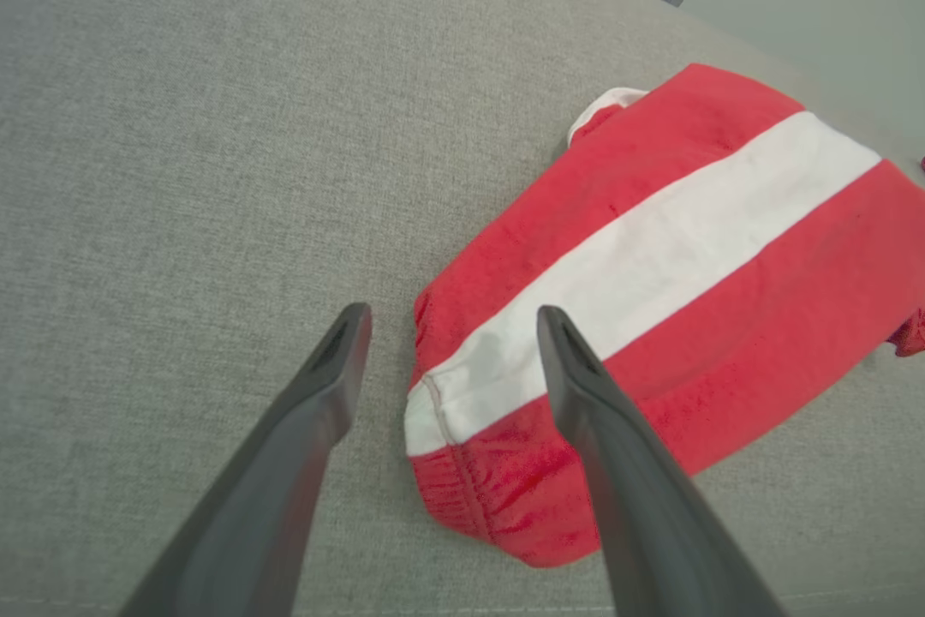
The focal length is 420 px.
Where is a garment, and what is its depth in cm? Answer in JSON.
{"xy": [728, 238], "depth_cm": 14.5}
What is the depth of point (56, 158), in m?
0.135
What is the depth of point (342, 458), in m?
0.129
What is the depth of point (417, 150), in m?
0.179
